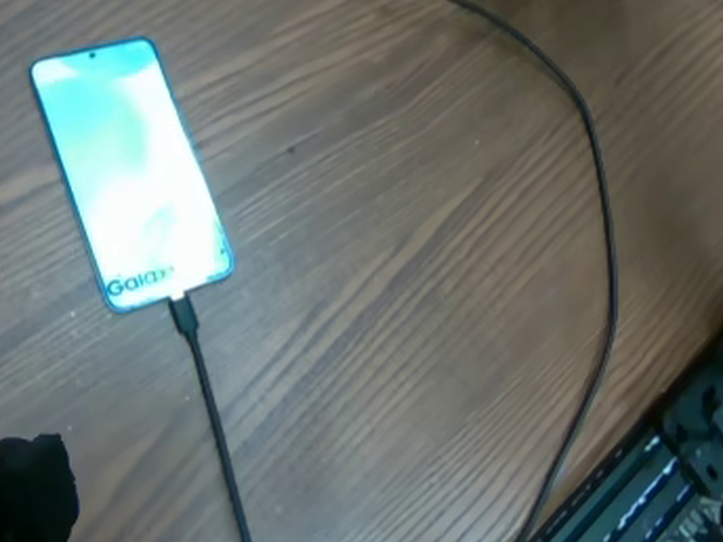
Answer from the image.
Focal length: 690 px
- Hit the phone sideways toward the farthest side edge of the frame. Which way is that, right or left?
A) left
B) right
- B) right
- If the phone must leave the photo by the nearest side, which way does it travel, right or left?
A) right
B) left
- B) left
